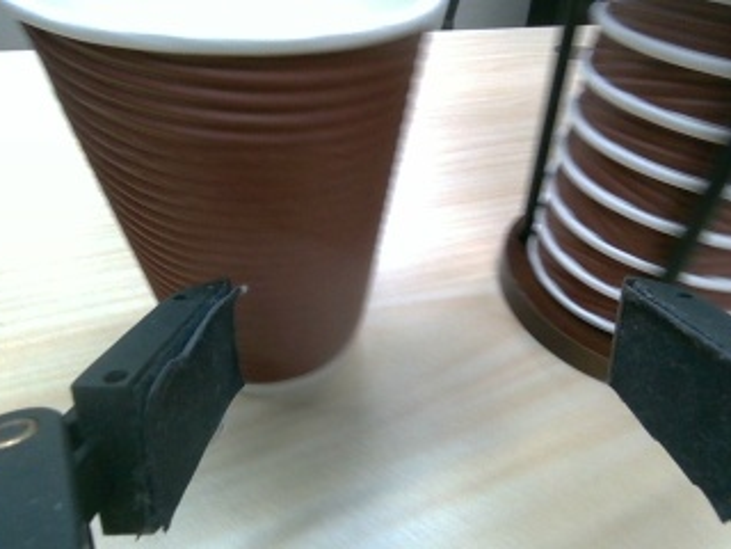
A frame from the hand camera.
The vector from point (202,396) to the cup at (236,207) has a length of 4.4 cm.
The vector from point (665,35) to point (663,314) has a length of 8.1 cm.
The vector from point (627,104) to point (138,42) has a length of 11.9 cm.
The vector from point (37,355) to point (309,264) has a length of 10.7 cm.
